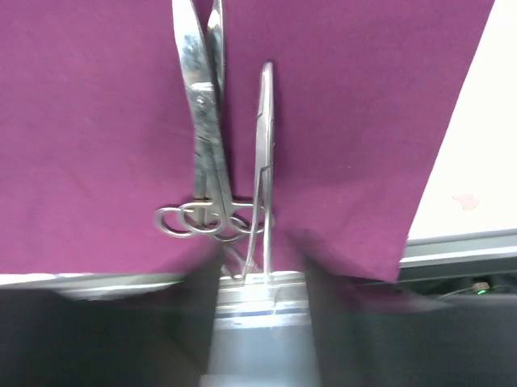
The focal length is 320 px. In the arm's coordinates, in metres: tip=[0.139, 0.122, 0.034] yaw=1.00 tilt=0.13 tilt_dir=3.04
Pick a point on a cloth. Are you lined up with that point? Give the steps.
Cloth: pixel (98, 141)
Spot straight below the gripper: (265, 199)
Error right in the image: about -0.078 m
Error up in the image: about 0.034 m
Image right, in the arm's axes = (cos(yaw), sin(yaw)) = (cos(1.00), sin(1.00)) = (0.540, 0.841)
Image up, in the arm's axes = (-sin(yaw), cos(yaw)) = (-0.841, 0.540)
Move = error right * image right + error up * image up = -0.078 * (0.540, 0.841) + 0.034 * (-0.841, 0.540) = (-0.071, -0.047) m
New position = tip + move = (0.139, 0.122) + (-0.071, -0.047) = (0.068, 0.075) m
Distance to move = sqrt((-0.071)^2 + (-0.047)^2) = 0.085 m
Lined up (within 0.02 m)? 0.085 >= 0.02, so no
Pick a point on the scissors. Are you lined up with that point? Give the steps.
Scissors: pixel (202, 60)
Spot straight below the gripper: (265, 199)
Error right in the image: about -0.023 m
Error up in the image: about 0.074 m
Image right, in the arm's axes = (cos(yaw), sin(yaw)) = (cos(1.00), sin(1.00)) = (0.540, 0.841)
Image up, in the arm's axes = (-sin(yaw), cos(yaw)) = (-0.841, 0.540)
Move = error right * image right + error up * image up = -0.023 * (0.540, 0.841) + 0.074 * (-0.841, 0.540) = (-0.075, 0.021) m
New position = tip + move = (0.139, 0.122) + (-0.075, 0.021) = (0.064, 0.143) m
Distance to move = sqrt((-0.075)^2 + 0.021^2) = 0.078 m
Lined up (within 0.02 m)? 0.078 >= 0.02, so no
